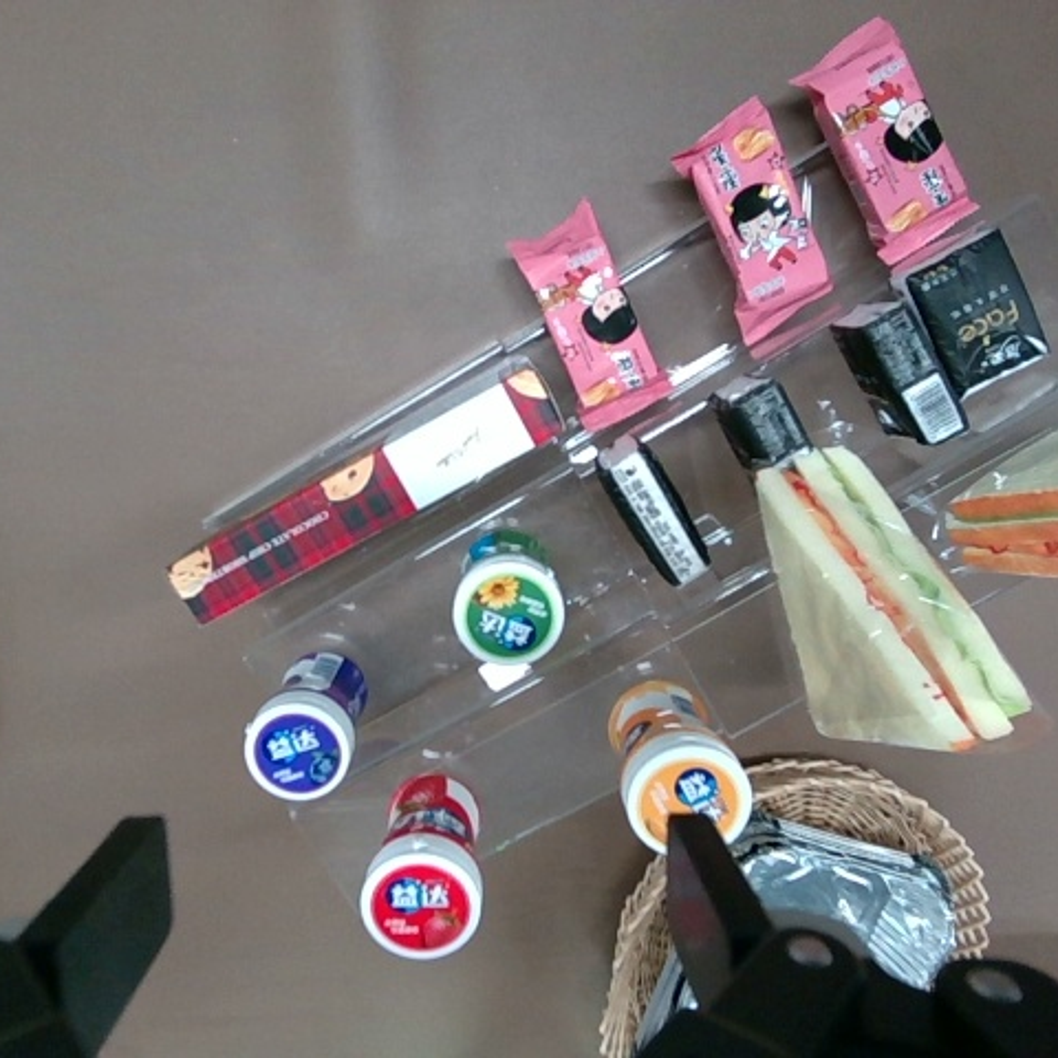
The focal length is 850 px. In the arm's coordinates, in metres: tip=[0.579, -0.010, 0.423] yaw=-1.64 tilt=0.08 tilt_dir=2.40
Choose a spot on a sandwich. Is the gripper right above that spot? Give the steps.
Sandwich: at (902, 662)
Where the gripper would land: (497, 493)
Error right in the picture: about 0.174 m
Error up in the picture: about -0.042 m
Picture right, in the arm's axes = (cos(yaw), sin(yaw)) = (cos(-1.64), sin(-1.64)) = (-0.069, -0.998)
Picture up, in the arm's axes = (-sin(yaw), cos(yaw)) = (0.998, -0.069)
Move = error right * picture right + error up * picture up = 0.174 * (-0.069, -0.998) + (-0.042) * (0.998, -0.069) = (-0.054, -0.171) m
Goal = tip + move = (0.579, -0.010) + (-0.054, -0.171) = (0.525, -0.181) m
Length of the move = sqrt((-0.054)^2 + (-0.171)^2) = 0.179 m
Lined up (within 0.02 m)? 0.179 >= 0.02, so no
